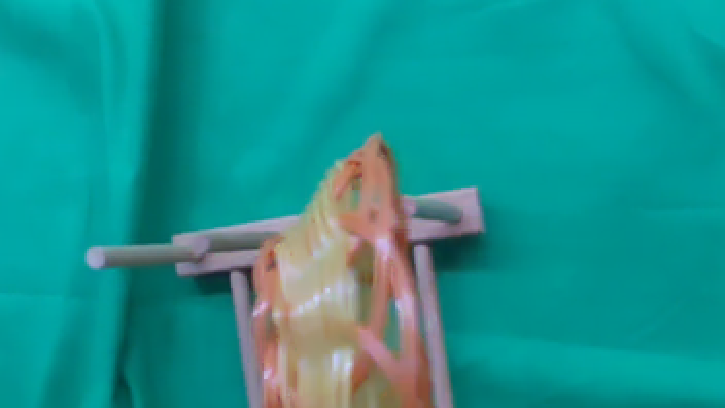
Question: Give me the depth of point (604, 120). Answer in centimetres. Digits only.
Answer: 44.4

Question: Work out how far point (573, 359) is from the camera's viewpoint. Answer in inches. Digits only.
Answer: 17.5

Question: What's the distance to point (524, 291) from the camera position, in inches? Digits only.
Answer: 17.7

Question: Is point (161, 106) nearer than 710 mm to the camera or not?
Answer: Yes

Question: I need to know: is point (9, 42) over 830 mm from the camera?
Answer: No

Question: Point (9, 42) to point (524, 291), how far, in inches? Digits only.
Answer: 11.3

